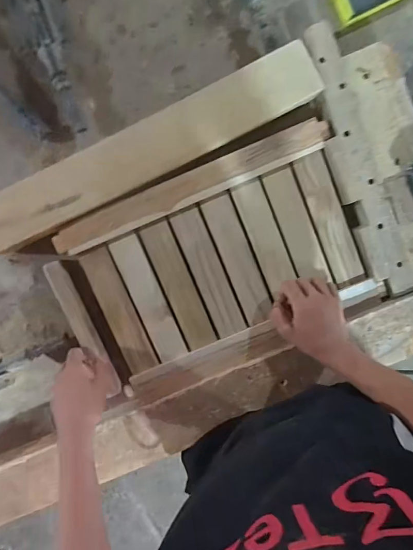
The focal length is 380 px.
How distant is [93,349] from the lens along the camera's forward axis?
0.584 meters

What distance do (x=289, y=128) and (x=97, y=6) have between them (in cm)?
33.5

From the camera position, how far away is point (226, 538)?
0.296 meters

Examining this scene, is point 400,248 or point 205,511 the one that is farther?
point 400,248

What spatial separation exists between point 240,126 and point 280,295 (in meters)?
0.258

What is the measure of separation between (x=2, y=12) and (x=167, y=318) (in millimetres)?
514

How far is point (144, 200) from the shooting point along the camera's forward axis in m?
0.571

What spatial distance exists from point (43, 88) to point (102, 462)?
588 millimetres

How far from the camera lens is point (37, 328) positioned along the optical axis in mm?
613

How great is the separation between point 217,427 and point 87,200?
406 millimetres

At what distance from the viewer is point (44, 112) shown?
578 mm

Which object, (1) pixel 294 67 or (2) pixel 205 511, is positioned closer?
(2) pixel 205 511

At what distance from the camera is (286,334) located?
1.852ft

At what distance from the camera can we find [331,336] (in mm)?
537

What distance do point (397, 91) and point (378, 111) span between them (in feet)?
0.121

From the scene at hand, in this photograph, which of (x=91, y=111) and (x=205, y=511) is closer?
(x=205, y=511)

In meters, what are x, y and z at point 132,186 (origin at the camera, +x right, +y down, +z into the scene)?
(-0.108, -0.128, 0.555)

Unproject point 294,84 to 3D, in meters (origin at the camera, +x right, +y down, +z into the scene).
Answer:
(0.123, -0.269, 0.549)

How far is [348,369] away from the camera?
50.0 cm

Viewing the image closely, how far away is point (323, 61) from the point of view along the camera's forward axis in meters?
0.558

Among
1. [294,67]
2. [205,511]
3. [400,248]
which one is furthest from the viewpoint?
[400,248]

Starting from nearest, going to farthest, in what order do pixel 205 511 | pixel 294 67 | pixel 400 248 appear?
1. pixel 205 511
2. pixel 294 67
3. pixel 400 248

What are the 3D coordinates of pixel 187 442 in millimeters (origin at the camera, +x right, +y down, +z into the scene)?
(-30, 271, 608)
